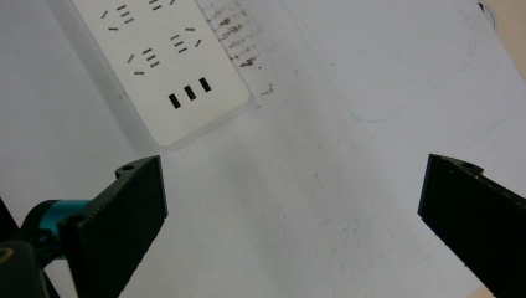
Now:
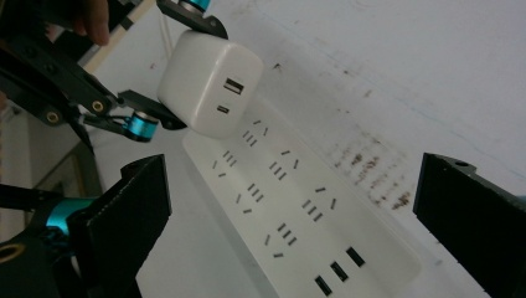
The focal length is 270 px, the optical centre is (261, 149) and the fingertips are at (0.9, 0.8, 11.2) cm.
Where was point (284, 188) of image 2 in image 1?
[157, 18]
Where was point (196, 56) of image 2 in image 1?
out of view
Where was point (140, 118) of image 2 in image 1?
out of view
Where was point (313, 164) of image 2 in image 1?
[189, 5]
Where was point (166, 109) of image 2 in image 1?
out of view
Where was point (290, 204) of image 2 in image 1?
[160, 33]
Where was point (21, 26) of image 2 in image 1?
out of view
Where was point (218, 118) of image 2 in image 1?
out of view
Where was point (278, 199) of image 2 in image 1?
[148, 26]
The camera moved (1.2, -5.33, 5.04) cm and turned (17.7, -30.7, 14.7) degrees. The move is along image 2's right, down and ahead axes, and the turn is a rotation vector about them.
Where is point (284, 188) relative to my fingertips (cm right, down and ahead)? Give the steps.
Match in image 1: (157, 18)
Lens distortion: small
Without the rotation = (157, 18) rotated by (-17.7, 30.7, -14.7) degrees = (293, 125)
Shift in y = 125 − 188 = -63 px
Pixels from centre = 125 − 149 = -24 px
Depth = (focal length × move down − pixels from centre × move ahead) / shift = (270 × (-5.33) − (-24) × 5.04) / (-63) = (-1439.1 − (-120.96)) / (-63) = -1318.14 / (-63) = 20.9 cm
Right of the camera = (x − centre x) × depth / focal length = (284 − 261) × 20.9 / 270 = 1.8 cm
Down from the camera = (y − centre y) × depth / focal length = (188 − 149) × 20.9 / 270 = 3.0 cm
Offset = (right, down, depth) − fingertips = (1.8, 3.0, 20.9) − (0.9, 0.8, 11.2) = (0.9, 2.2, 9.7) cm
Would the fingertips close on that exact spot? no
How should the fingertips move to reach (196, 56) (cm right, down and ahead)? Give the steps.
Match in image 1: out of view, so can't triangulate
Depth by eye ≈ 13.8 cm
Right of the camera = (x − centre x) × depth / focal length = (196 − 261) × 13.8 / 270 = -3.3 cm
Down from the camera = (y − centre y) × depth / focal length = (56 − 149) × 13.8 / 270 = -4.8 cm
Offset = (right, down, depth) − fingertips = (-3.3, -4.8, 13.8) − (0.9, 0.8, 11.2) = (-4.2, -5.6, 2.6) cm
Would the fingertips close on that exact spot? no
